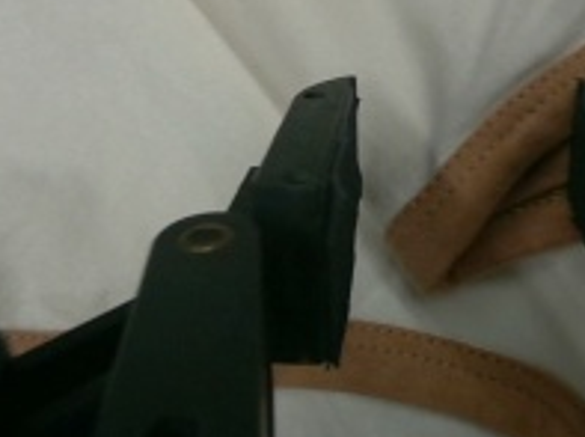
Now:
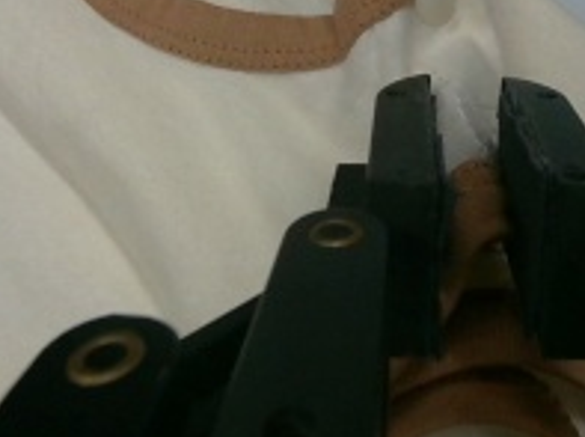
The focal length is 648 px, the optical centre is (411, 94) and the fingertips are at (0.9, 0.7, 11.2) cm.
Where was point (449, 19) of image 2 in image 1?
out of view
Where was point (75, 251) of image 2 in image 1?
[199, 60]
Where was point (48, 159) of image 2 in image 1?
out of view
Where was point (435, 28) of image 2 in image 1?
out of view
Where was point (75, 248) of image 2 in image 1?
[199, 57]
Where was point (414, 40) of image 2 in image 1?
out of view
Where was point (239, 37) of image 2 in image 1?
out of view
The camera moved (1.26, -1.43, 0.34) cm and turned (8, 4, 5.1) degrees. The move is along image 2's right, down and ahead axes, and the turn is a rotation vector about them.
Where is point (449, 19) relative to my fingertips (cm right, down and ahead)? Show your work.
In image 1: out of view, so can't triangulate
Depth by eye ~ 12.6 cm
Right of the camera = (x - centre x) * depth / focal length = (449 - 411) * 12.6 / 648 = 0.7 cm
Down from the camera = (y - centre y) * depth / focal length = (19 - 94) * 12.6 / 648 = -1.5 cm
From the fingertips = (right, down, depth) - fingertips = (0.7, -1.5, 12.6) - (0.9, 0.7, 11.2) = (-0.2, -2.2, 1.4) cm
Between the fingers? no
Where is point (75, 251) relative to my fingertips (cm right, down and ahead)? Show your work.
In image 1: (199, 60)
Lens distortion: small
Without the rotation = (199, 60) rotated by (-8, -4, -5.1) degrees = (148, 173)
Disparity in y = 173 - 251 = -78 px
Pixels from centre = 173 - 94 = 79 px
Depth = (focal length * move down - pixels from centre * move ahead) / disparity = (648 * (-1.43) - 79 * 0.34) / (-78) = (-926.64 - 26.86) / (-78) = -953.5 / (-78) = 12.2 cm
Right of the camera = (x - centre x) * depth / focal length = (75 - 411) * 12.2 / 648 = -6.3 cm
Down from the camera = (y - centre y) * depth / focal length = (251 - 94) * 12.2 / 648 = 3.0 cm
From the fingertips = (right, down, depth) - fingertips = (-6.3, 3.0, 12.2) - (0.9, 0.7, 11.2) = (-7.2, 2.3, 1.0) cm
Between the fingers? no
